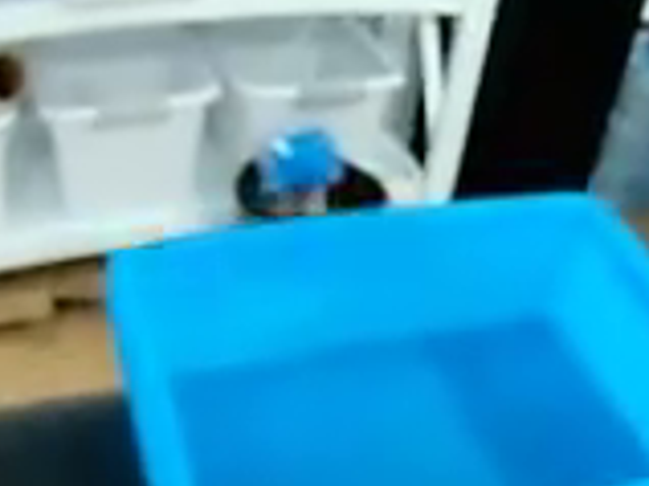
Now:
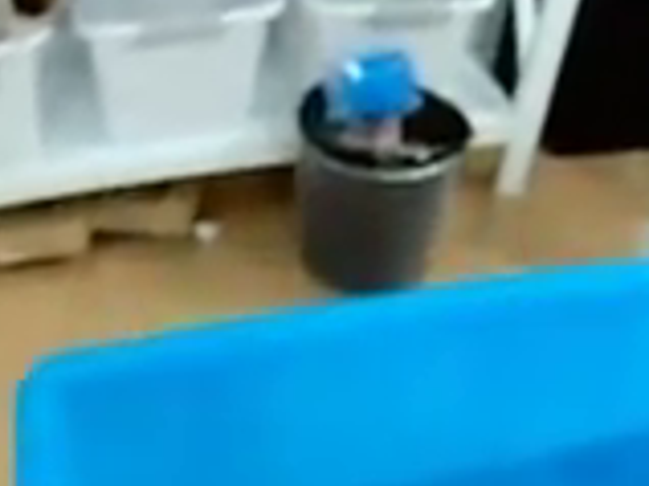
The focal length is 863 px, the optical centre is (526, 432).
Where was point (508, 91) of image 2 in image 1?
[420, 162]
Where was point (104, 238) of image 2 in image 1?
[64, 305]
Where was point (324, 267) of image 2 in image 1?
hidden
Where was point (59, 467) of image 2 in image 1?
[135, 293]
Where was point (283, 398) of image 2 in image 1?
[253, 277]
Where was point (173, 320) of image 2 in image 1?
hidden
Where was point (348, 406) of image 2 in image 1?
[290, 286]
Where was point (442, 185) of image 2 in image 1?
hidden
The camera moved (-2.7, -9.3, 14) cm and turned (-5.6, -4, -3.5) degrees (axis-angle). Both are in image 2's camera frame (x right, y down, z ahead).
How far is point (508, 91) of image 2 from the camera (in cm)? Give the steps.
Same point in image 1: (420, 162)
Lens distortion: too large to triangulate
Depth: about 142.5 cm
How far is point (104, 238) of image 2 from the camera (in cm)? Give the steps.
Same point in image 1: (64, 305)
Lens distortion: too large to triangulate
Depth: about 125.5 cm
